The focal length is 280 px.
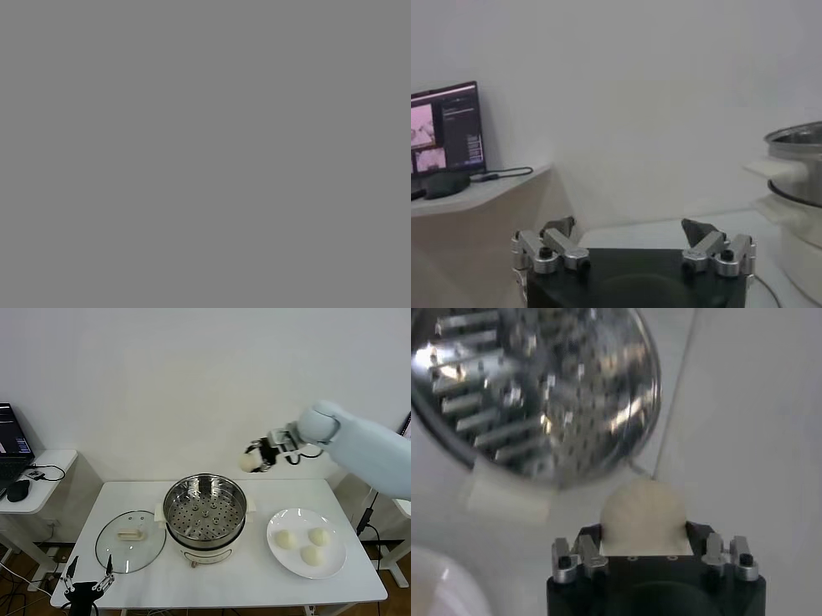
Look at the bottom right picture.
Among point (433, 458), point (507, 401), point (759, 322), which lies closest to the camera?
point (507, 401)

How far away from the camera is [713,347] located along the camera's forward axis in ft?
2.228

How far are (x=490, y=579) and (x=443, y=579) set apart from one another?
0.063 metres

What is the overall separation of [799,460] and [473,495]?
42.6cm

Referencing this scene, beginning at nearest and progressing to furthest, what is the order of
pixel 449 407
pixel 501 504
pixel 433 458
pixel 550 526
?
pixel 501 504 < pixel 449 407 < pixel 433 458 < pixel 550 526

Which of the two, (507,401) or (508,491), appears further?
(507,401)

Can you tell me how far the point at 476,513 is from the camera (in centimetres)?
44.1

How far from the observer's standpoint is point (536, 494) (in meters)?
0.297

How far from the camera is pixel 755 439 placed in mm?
468

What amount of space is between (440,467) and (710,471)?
451 mm

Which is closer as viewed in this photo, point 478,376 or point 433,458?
point 478,376

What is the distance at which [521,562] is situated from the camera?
18.27 inches

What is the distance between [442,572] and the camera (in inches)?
15.58

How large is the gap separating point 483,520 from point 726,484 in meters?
0.409

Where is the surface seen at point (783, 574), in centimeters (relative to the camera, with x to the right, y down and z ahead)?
(21.5, 14.5, 33.8)

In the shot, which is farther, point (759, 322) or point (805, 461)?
point (759, 322)

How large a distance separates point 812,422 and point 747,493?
14.5cm

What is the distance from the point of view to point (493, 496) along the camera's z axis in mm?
277

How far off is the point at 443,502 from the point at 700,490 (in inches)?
16.81

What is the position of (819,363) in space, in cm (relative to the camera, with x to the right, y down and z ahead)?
(33.3, -16.1, 43.0)

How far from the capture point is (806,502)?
35.7 cm

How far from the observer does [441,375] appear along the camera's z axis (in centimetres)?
31.6

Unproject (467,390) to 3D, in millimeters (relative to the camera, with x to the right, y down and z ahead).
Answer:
(-170, -82, 327)
